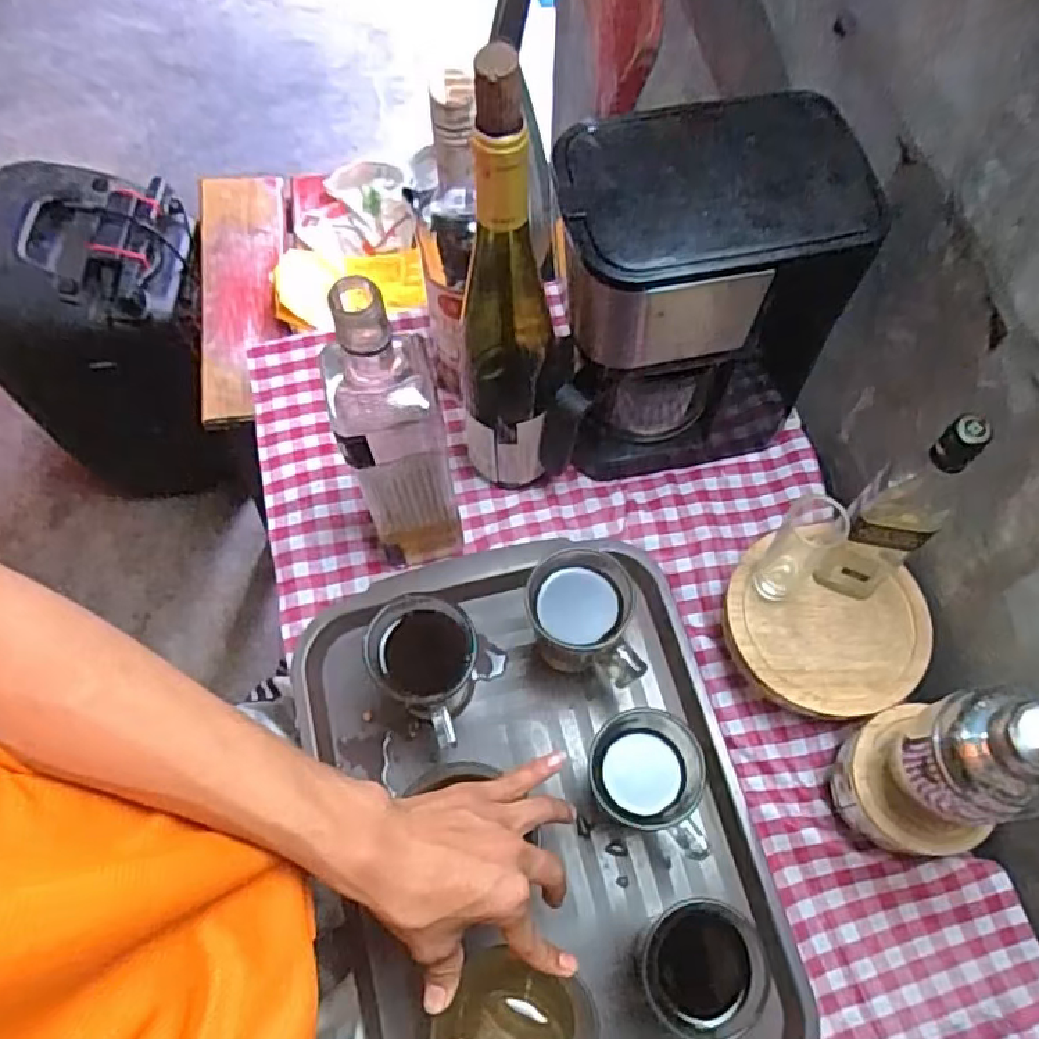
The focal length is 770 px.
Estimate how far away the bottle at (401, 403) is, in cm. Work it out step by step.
Opposite edges: (348, 276), (416, 565)
True size: about 20.0 cm
Size in pixels = sqrt((416 - 348)^2 + (565 - 276)^2) = 297 px
Depth = focal length * true size / size in pixels = 770 * 20.0 / 297 = 51.9 cm
